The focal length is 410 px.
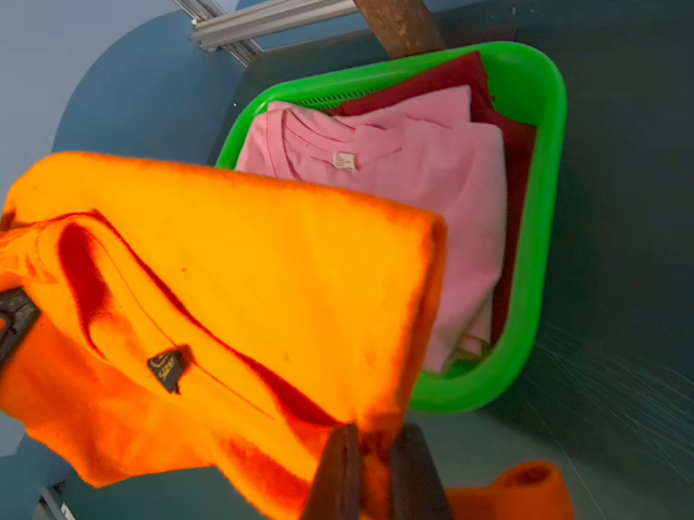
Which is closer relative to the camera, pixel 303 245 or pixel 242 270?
pixel 303 245

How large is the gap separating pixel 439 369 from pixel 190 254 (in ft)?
0.694

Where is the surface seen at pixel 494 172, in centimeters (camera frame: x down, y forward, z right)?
(-6.2, 29.7, 10.9)

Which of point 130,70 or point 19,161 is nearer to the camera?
point 19,161

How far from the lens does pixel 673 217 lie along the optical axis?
29.5 cm

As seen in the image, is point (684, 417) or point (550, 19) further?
point (550, 19)

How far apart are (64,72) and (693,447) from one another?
75.1 centimetres

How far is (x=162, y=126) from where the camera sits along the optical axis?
654 mm

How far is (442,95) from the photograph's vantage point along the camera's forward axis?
331mm

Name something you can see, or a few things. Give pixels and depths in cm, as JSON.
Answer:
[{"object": "dark red folded tee", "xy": [445, 80], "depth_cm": 33.6}]

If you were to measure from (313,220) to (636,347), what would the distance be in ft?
0.937

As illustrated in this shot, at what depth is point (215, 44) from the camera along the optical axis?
669mm

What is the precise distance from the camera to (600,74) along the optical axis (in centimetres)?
35.9

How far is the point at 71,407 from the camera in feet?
0.781

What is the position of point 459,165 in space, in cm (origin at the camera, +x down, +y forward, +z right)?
(-6.9, 31.1, 8.7)

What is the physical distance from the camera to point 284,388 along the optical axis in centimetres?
13.7

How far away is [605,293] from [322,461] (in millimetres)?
301

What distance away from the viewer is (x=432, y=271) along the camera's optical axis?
0.090 metres
